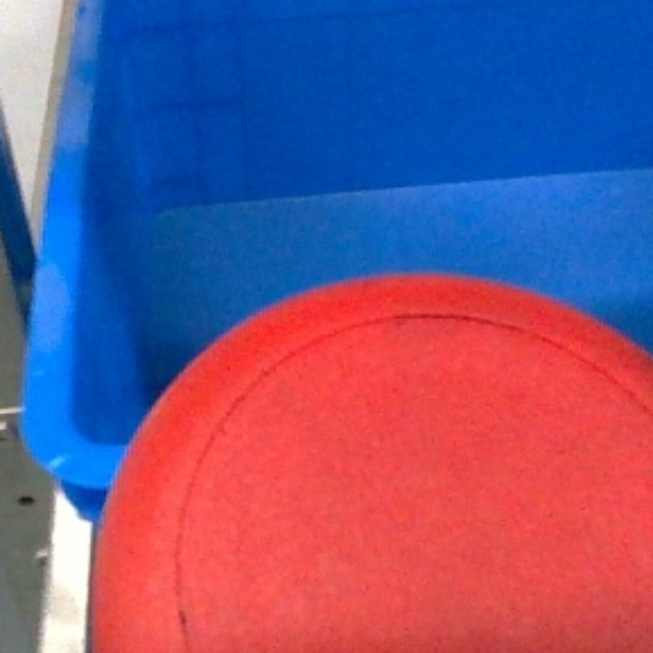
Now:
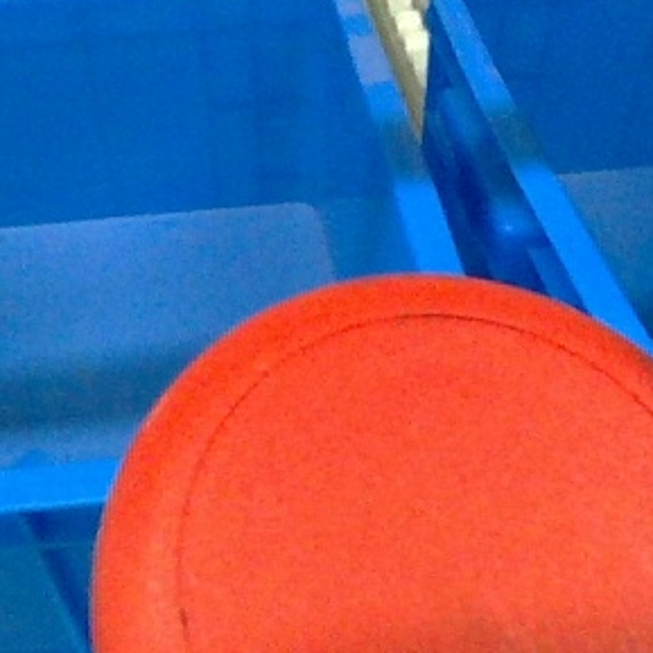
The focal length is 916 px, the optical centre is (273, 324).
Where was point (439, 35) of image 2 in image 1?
out of view
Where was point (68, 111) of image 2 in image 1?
[554, 66]
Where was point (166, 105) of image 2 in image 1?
[645, 61]
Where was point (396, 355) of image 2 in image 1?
moved
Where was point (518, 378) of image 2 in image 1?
moved
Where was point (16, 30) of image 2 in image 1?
out of view
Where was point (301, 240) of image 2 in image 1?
out of view
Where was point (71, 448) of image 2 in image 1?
hidden
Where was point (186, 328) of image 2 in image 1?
out of view
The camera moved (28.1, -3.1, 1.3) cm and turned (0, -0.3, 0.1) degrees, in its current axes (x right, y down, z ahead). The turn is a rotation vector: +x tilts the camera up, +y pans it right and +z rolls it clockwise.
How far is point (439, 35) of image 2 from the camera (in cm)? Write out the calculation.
Match in image 1: out of view, so can't triangulate
Depth ≈ 44.5 cm
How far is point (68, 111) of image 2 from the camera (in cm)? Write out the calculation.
Match in image 1: (554, 66)
Lens distortion: small
Without the rotation = (554, 66) rotated by (0, 0.3, -0.1) degrees = (559, 65)
Parallax in x = 559 − 68 = 491 px
Pixels from centre = 559 − 273 = 286 px
Depth = (focal length × move right − pixels from centre × move ahead) / parallax = (916 × 28.1 − 286 × 1.3) / 491 = (25739.6 − 371.8) / 491 = 25367.8 / 491 = 51.7 cm
